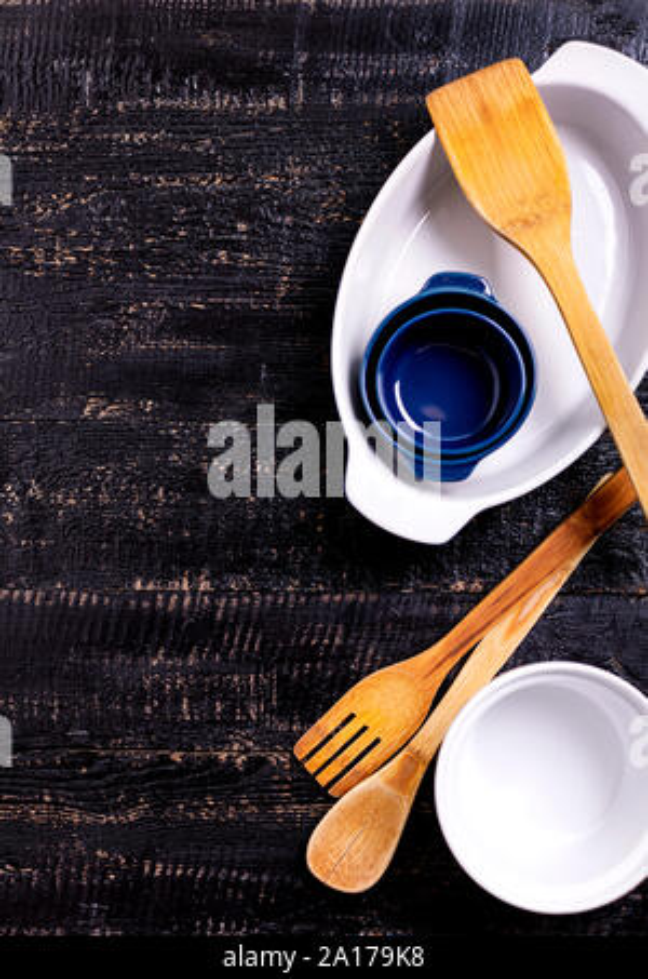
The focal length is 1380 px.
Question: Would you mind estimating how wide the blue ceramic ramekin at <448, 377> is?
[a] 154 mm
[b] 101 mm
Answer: b

